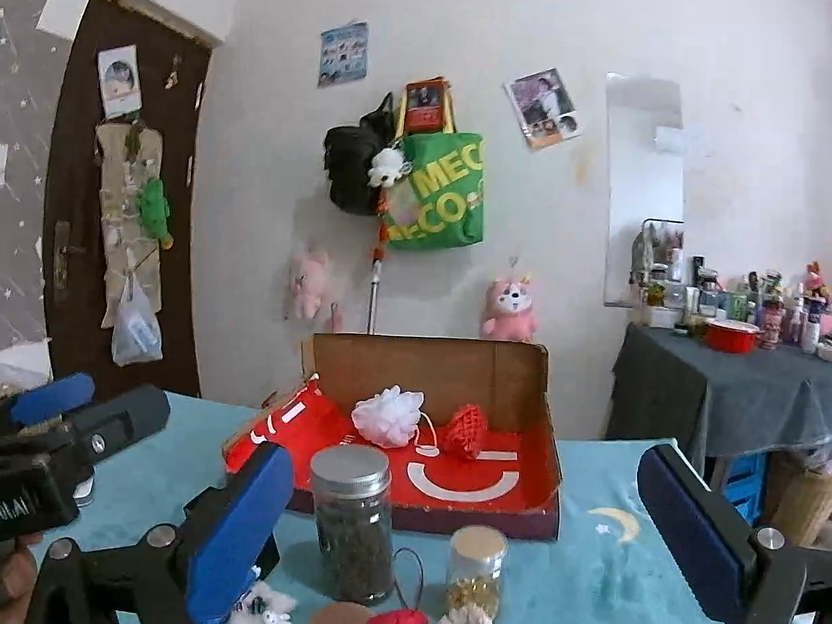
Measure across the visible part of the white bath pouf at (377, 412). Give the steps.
Physical size ≈ 8.9 cm
Endpoints: (355, 406), (418, 423)
Size in the image = √((418 − 355)² + (423 − 406)²) = 65 px
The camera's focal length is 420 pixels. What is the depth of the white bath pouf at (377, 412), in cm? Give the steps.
Depth = focal length × physical size / size in the image = 420 × 8.9 / 65 = 57.5 cm
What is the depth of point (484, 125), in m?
1.375
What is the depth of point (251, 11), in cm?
136.9
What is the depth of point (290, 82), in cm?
142.0
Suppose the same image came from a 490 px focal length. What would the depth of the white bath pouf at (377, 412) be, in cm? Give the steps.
Depth = focal length × physical size / size in the image = 490 × 8.9 / 65 = 67.1 cm
